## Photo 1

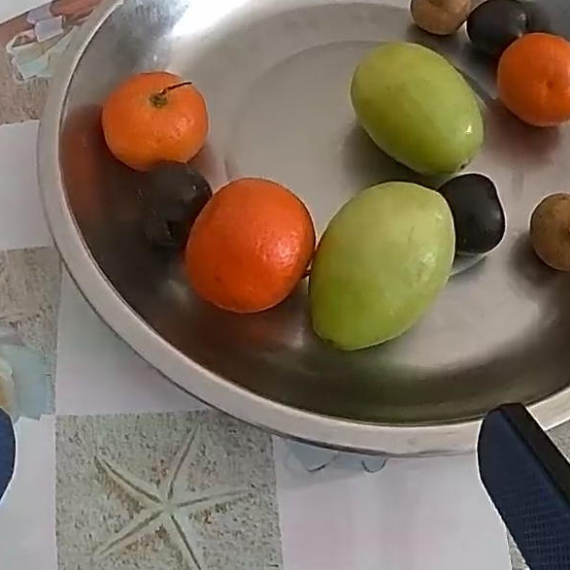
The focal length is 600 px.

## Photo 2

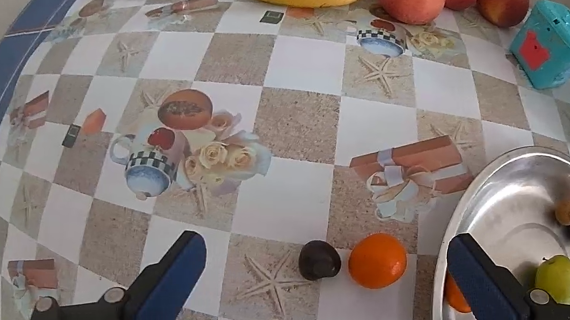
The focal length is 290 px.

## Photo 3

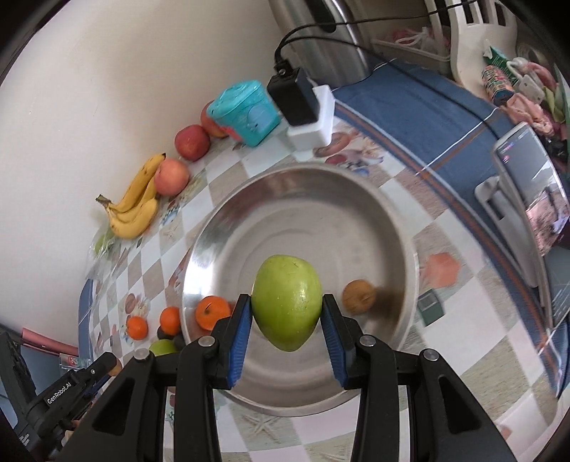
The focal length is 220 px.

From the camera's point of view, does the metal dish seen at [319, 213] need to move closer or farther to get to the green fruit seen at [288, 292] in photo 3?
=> closer
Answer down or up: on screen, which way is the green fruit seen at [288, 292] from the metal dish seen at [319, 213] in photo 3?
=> down
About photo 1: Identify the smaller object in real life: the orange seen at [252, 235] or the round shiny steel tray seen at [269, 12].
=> orange
